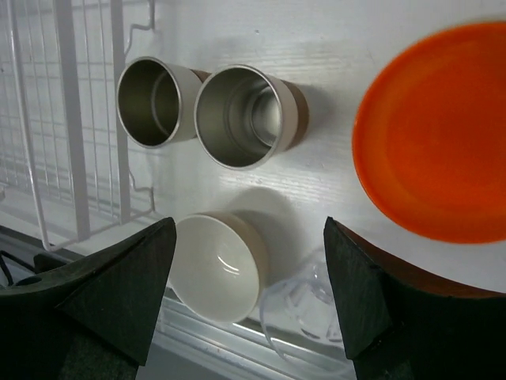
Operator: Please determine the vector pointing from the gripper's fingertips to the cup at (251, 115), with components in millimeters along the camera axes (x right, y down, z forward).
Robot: [-2, -92, 163]
